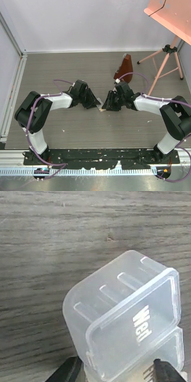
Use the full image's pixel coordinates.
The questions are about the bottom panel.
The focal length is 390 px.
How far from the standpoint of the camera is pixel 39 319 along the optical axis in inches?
5.14

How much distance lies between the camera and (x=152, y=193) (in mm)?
138

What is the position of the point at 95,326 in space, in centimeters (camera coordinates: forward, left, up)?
(11.4, 0.0, -1.2)

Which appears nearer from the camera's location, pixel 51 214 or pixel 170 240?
pixel 51 214

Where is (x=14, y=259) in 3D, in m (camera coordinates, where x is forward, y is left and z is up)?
(0.115, 0.023, 0.008)

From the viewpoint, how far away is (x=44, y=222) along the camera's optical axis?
0.116 metres

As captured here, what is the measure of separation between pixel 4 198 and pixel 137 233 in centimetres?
5.4

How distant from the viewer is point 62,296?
133mm

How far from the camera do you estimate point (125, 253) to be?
139 mm

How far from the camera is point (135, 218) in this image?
13.8cm

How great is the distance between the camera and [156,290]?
0.411 feet

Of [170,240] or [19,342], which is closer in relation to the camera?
[19,342]

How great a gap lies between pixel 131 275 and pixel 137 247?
22 mm

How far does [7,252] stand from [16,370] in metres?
0.045

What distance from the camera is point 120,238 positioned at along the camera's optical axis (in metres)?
0.138
